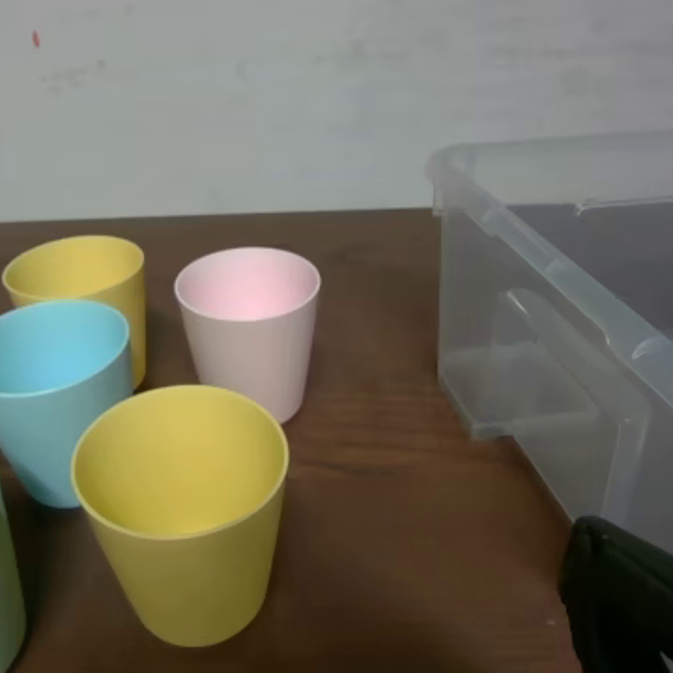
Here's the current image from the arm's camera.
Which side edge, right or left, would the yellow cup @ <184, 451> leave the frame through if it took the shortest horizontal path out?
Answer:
left
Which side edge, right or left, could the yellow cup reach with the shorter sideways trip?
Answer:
left
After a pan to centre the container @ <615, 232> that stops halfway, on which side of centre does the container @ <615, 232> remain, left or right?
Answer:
right
